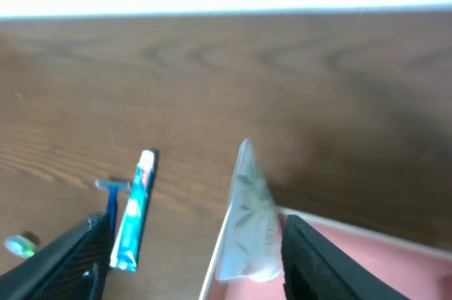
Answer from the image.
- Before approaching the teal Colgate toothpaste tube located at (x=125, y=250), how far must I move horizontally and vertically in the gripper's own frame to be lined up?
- 8.0 cm left, 21.4 cm down
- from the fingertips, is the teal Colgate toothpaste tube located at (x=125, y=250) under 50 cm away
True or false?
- True
